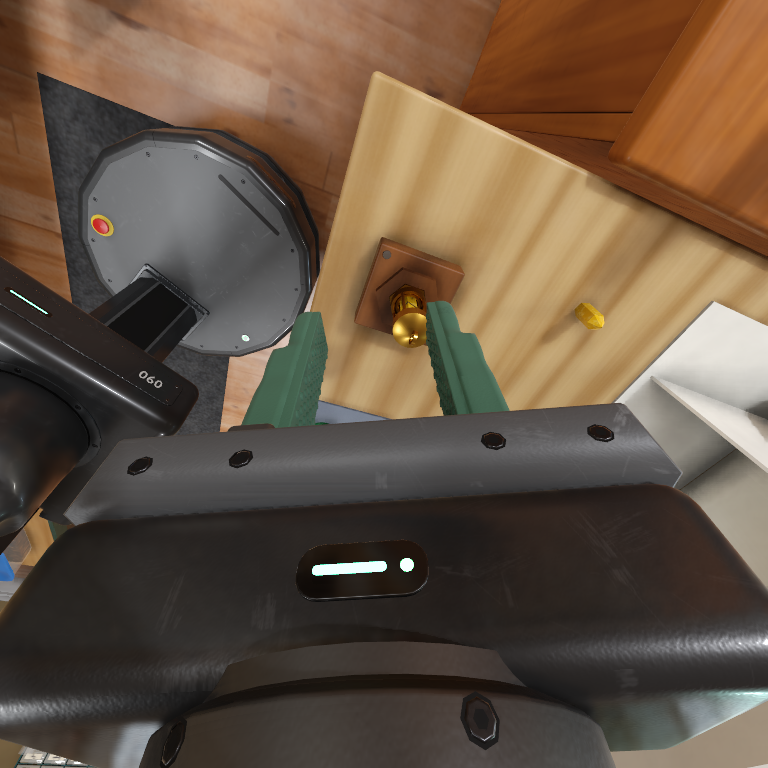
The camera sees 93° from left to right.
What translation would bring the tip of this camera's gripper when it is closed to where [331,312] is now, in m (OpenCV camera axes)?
(-0.044, -0.040, 0.170)

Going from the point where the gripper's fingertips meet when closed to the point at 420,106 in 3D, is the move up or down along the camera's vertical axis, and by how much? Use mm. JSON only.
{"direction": "up", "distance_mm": 160}

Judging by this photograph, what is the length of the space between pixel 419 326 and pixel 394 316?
4.1cm

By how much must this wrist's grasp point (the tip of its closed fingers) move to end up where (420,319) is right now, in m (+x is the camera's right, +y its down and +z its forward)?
(0.029, -0.019, 0.091)

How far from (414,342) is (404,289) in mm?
60

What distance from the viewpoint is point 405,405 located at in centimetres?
39.8

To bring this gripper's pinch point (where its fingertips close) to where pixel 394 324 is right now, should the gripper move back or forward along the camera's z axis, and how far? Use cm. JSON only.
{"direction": "forward", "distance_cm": 9.5}

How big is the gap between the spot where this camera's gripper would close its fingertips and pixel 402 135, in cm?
17.4

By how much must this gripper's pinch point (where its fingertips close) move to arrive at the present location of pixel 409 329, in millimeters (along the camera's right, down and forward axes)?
(22, -12, 92)

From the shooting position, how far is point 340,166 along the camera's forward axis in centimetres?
100.5

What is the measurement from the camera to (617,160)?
0.26 m

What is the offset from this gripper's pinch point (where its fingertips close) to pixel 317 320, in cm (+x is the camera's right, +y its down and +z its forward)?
(-2.3, -0.1, -1.3)

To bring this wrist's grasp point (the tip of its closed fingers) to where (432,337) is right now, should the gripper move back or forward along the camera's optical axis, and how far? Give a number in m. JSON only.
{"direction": "back", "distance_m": 0.026}

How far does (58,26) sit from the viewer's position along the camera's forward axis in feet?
2.74

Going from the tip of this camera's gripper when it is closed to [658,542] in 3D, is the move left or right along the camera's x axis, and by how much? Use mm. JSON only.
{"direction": "right", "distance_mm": 43}

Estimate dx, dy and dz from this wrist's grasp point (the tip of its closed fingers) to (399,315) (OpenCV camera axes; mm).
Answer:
(15, -23, 95)

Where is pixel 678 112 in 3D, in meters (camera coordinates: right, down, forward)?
(0.186, -0.172, 0.231)

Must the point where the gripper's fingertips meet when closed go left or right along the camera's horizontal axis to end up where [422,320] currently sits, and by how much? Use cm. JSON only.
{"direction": "right", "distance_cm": 3.1}

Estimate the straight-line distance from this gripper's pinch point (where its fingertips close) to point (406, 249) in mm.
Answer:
149

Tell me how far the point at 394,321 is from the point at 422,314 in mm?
21
